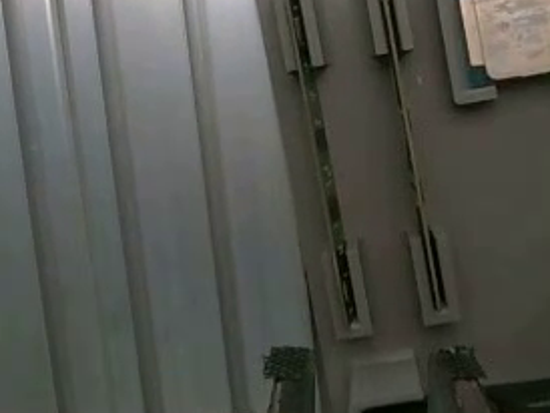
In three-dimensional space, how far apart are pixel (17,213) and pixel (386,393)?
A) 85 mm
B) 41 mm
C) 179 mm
C
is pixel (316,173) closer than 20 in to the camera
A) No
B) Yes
B
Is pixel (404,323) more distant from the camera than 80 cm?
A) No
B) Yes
A
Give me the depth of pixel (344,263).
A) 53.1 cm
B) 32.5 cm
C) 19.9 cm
B
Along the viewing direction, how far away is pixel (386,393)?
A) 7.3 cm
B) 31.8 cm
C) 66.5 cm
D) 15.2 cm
B
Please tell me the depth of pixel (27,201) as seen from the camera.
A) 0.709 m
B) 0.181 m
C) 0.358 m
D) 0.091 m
C
